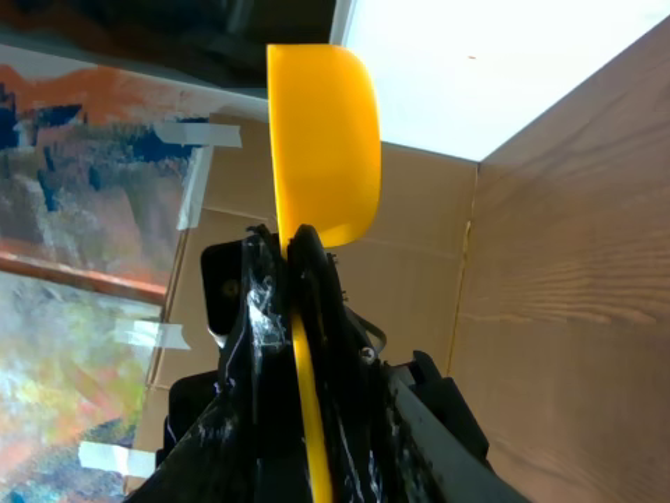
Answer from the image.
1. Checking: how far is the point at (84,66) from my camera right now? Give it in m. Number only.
0.949
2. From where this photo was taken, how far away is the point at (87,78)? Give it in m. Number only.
0.946
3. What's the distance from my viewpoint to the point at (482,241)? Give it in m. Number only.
0.929
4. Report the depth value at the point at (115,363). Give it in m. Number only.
0.904
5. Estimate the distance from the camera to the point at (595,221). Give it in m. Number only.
0.594
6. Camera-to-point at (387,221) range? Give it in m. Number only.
1.001
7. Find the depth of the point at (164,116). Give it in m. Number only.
0.969
